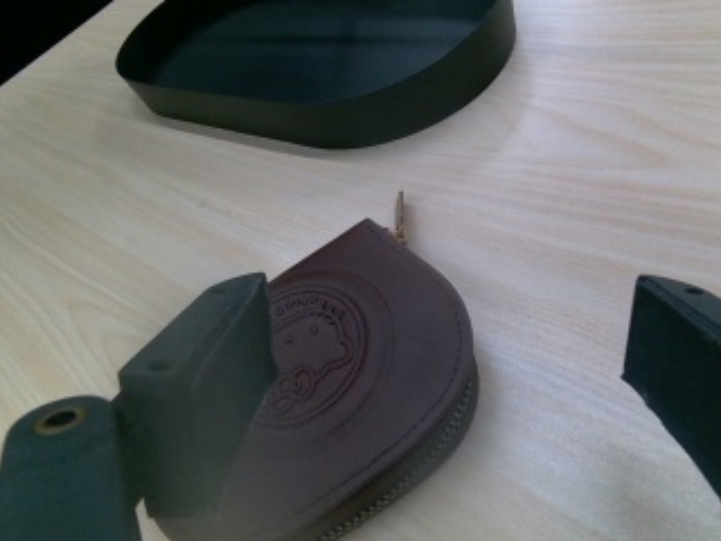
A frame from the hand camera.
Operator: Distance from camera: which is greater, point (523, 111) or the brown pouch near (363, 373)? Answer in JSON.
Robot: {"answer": "point (523, 111)"}
